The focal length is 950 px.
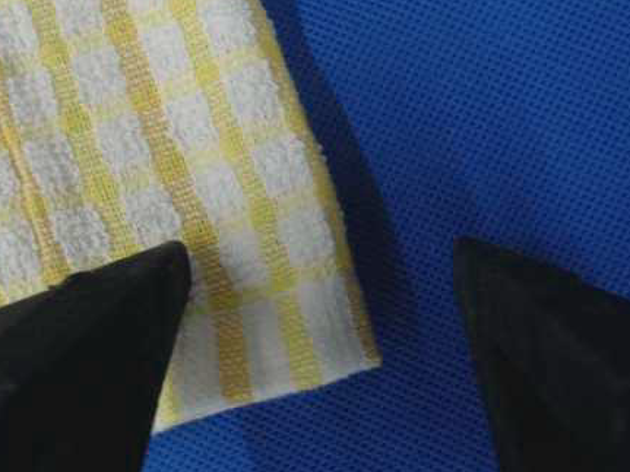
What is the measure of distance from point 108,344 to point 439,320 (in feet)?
0.235

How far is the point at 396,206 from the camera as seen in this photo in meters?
0.172

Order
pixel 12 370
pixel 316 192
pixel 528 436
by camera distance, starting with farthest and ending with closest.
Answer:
1. pixel 316 192
2. pixel 528 436
3. pixel 12 370

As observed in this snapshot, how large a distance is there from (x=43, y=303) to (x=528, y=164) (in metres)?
0.091

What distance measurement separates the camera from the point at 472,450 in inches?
6.56

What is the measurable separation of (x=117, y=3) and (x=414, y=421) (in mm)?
91

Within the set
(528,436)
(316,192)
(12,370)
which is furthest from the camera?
(316,192)

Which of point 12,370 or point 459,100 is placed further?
point 459,100

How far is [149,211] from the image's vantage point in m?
0.166

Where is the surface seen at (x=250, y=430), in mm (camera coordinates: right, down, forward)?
(-12, 35, 171)

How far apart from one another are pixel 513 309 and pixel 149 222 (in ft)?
0.235

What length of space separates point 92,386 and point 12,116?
7.5 centimetres

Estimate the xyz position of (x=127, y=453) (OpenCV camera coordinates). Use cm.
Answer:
(-2.5, 2.9, 12.6)

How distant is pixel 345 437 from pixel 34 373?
0.282 ft

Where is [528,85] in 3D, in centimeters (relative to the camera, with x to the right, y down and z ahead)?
(3.8, -2.7, 17.0)

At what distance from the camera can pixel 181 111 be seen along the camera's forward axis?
16.6 centimetres

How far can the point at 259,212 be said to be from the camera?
16.2 cm

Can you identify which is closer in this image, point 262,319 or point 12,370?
point 12,370

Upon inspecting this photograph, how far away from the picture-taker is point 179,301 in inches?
5.85

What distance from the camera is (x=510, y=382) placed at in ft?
0.427

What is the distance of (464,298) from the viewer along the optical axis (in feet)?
0.483

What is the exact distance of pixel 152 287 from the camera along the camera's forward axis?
0.133 m

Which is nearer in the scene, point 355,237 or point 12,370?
point 12,370
